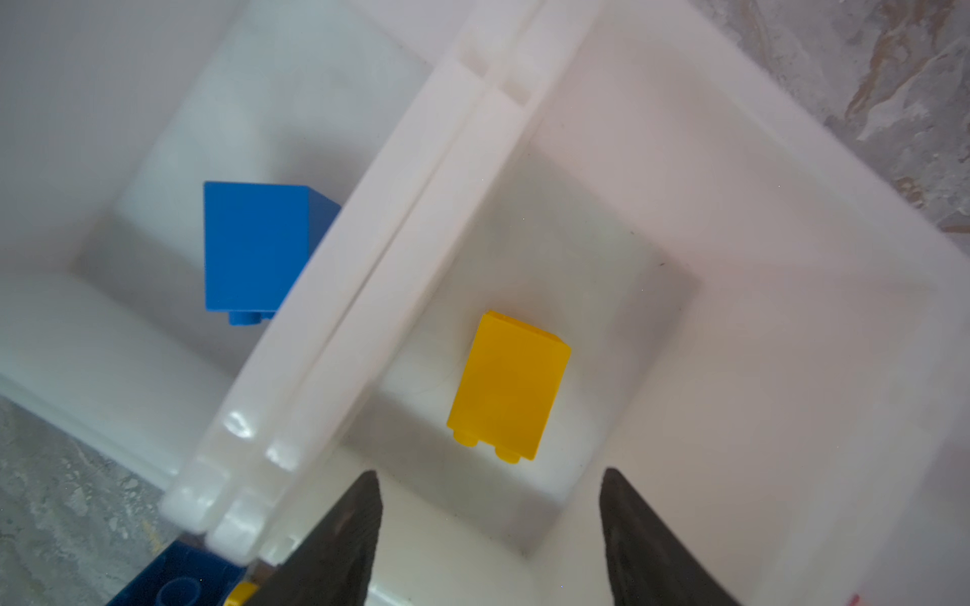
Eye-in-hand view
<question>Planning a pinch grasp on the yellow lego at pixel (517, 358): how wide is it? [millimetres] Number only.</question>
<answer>32</answer>
